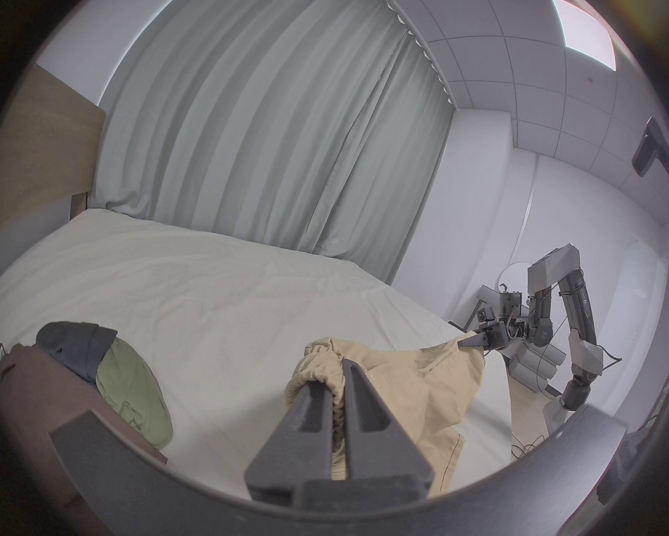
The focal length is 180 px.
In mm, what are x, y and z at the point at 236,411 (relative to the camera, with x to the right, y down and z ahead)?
(-141, 205, 197)

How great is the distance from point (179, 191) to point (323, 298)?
0.948 metres

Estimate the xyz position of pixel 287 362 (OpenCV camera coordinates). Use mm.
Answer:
(-93, 189, 332)

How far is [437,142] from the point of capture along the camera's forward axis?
1.730m

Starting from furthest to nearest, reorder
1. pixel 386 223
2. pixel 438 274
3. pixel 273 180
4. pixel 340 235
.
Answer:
pixel 438 274
pixel 386 223
pixel 340 235
pixel 273 180

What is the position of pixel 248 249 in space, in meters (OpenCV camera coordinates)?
(-0.459, -0.101, 0.906)

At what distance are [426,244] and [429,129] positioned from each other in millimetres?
1354

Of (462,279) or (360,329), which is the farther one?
(462,279)

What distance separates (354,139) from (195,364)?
147.7cm

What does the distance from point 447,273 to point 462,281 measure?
21.3 centimetres

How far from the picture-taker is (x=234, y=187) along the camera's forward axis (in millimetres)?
906

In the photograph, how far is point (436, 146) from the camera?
68.94 inches

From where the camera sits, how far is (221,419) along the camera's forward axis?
0.575 ft

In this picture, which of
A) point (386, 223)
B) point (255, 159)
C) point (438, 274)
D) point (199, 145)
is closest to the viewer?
point (199, 145)

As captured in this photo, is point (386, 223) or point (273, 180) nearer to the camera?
point (273, 180)

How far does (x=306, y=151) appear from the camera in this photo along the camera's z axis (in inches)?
41.29

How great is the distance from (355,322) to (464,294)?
6.720ft

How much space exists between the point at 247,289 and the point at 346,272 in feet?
2.708

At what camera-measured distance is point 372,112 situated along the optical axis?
1.097m

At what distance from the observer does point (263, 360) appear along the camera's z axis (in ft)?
1.014

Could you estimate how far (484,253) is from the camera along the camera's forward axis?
1.819 meters

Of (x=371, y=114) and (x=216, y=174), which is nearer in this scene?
(x=216, y=174)

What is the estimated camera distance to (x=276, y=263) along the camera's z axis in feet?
2.845
